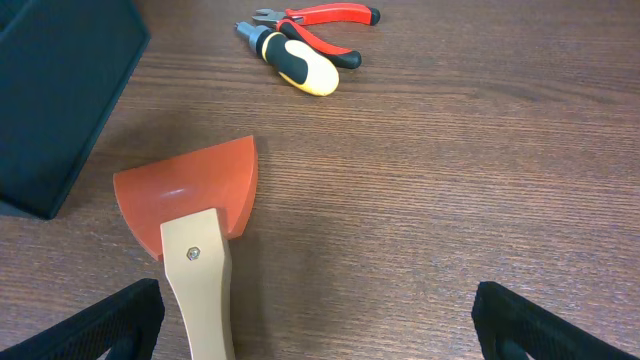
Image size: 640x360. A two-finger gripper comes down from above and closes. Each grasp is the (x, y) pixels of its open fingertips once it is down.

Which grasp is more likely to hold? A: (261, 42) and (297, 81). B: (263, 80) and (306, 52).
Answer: B

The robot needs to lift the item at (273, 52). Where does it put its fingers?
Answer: [[282, 116], [304, 37]]

